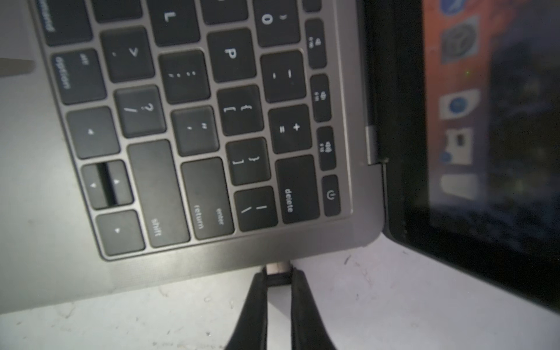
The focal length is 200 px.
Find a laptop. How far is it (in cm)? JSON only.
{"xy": [218, 135], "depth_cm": 7.9}
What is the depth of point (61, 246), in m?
0.08
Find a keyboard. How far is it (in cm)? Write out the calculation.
Location: (197, 90)
Endpoints: (64, 131), (341, 104)
Size in the image = √((341 − 64)² + (131 − 104)²) = 278 px
Physical size ≈ 10.8 cm
Distance from the camera = focal length × physical size ÷ size in the image = 200 × 10.8 ÷ 278 = 7.8 cm
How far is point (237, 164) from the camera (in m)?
0.08
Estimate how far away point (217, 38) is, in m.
0.07
